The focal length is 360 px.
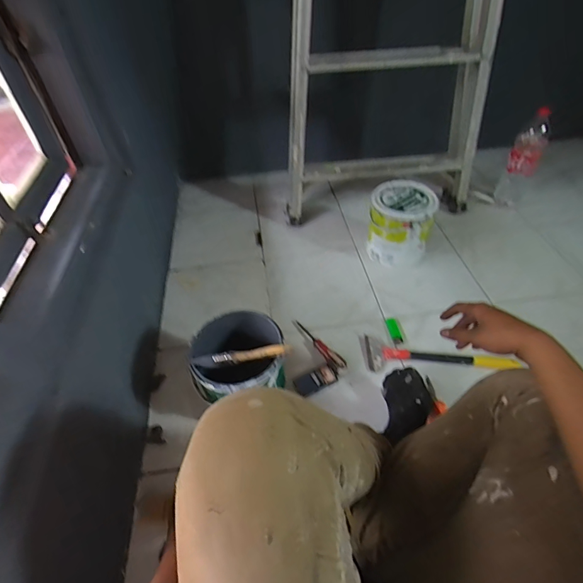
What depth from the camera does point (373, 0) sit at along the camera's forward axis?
1.206 metres

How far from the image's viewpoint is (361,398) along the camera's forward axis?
833 mm

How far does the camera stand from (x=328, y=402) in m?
0.834

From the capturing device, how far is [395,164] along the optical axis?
129.3 centimetres

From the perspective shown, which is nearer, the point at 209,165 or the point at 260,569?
the point at 260,569

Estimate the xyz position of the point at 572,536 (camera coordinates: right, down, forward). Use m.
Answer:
(0.324, 0.282, 0.418)

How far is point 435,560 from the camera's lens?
18.92 inches

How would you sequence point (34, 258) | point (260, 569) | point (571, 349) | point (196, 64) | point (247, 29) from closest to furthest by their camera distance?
point (260, 569) < point (34, 258) < point (571, 349) < point (247, 29) < point (196, 64)

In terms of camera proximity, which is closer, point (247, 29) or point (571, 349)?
point (571, 349)

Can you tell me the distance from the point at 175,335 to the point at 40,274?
0.387 metres

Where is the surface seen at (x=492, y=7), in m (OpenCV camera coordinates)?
(0.527, -0.744, 0.951)

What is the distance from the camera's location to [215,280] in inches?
44.59

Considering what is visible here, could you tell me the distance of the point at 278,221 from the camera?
4.390ft

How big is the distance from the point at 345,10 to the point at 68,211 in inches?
44.65

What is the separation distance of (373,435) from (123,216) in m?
0.801

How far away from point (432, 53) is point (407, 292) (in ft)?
2.320

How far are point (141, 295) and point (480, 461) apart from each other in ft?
2.648

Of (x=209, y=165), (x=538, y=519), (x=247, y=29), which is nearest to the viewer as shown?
(x=538, y=519)

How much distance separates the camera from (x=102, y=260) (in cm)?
78.3

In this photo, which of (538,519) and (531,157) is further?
(531,157)

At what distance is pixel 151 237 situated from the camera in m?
1.125

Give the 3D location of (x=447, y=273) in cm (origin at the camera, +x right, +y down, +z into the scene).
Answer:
(46.5, -5.3, 108.0)

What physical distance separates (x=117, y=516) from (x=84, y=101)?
0.889 meters
